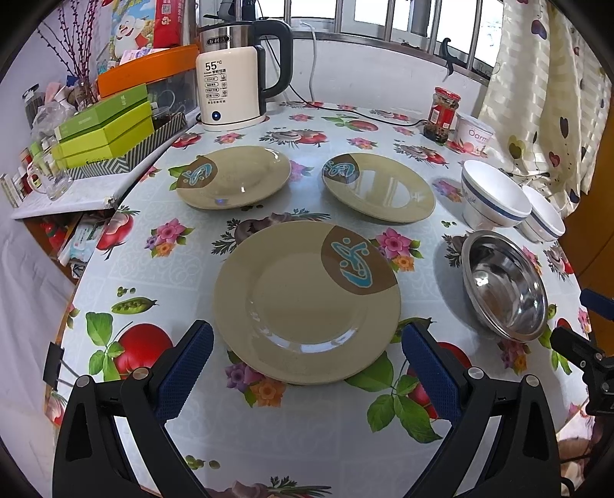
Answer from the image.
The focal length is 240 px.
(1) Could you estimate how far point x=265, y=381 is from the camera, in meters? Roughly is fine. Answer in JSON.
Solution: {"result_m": 0.15}
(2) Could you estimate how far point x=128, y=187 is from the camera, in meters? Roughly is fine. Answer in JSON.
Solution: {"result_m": 0.33}
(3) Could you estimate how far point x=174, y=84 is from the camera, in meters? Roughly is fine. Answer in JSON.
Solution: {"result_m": 0.43}
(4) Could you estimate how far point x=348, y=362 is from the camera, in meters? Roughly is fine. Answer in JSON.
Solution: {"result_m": 0.15}
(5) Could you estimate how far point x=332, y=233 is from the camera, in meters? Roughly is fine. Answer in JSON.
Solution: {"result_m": 0.22}
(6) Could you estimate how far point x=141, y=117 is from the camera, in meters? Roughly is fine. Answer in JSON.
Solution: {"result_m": 0.34}
